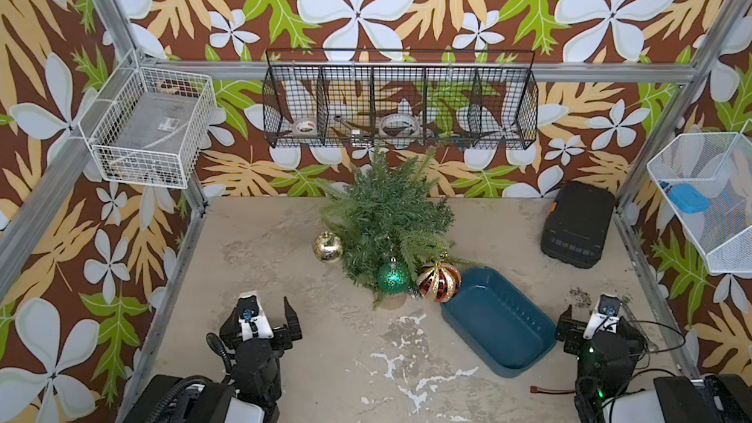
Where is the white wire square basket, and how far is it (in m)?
(151, 125), 0.875 m
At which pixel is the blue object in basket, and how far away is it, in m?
(687, 197), 0.877 m
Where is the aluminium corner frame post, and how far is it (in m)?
(57, 171), 0.707 m
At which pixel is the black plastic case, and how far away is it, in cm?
(577, 220), 115.0 cm
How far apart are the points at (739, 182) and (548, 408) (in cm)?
57.7
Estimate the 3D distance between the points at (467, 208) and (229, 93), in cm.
67.3
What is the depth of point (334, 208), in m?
0.736
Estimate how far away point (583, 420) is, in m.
0.714
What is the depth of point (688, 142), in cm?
102.1
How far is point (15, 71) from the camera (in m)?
0.645
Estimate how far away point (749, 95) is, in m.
0.834
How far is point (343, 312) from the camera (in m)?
1.019
